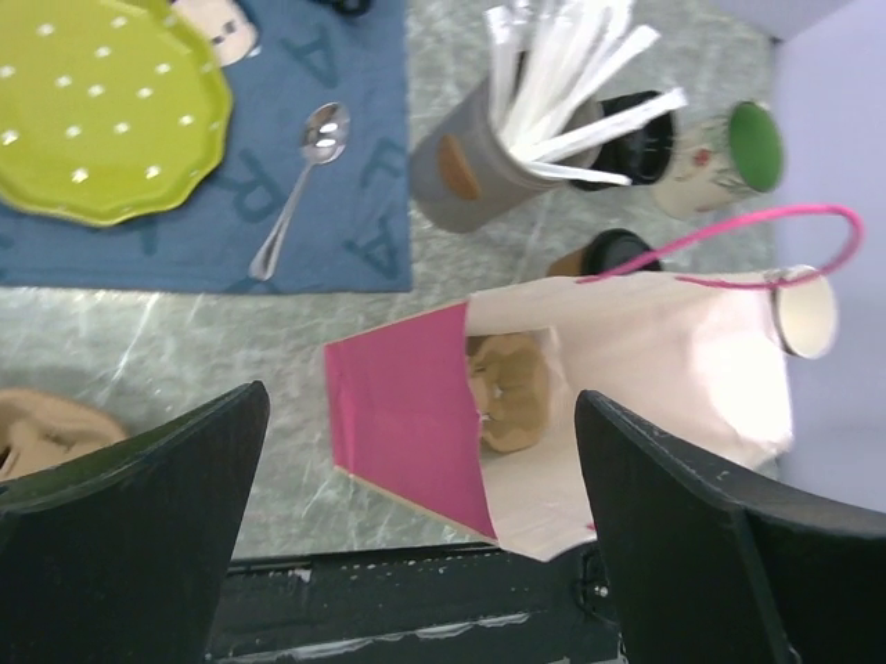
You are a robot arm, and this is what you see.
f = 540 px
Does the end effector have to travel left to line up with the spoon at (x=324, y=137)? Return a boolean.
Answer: True
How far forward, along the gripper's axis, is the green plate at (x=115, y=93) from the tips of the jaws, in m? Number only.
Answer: 0.321
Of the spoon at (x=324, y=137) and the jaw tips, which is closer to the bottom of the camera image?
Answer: The jaw tips
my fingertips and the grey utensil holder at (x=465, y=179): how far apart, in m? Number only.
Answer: 0.327
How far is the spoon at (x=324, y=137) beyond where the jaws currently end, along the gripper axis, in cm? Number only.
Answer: 35.8
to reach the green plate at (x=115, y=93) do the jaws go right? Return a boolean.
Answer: False
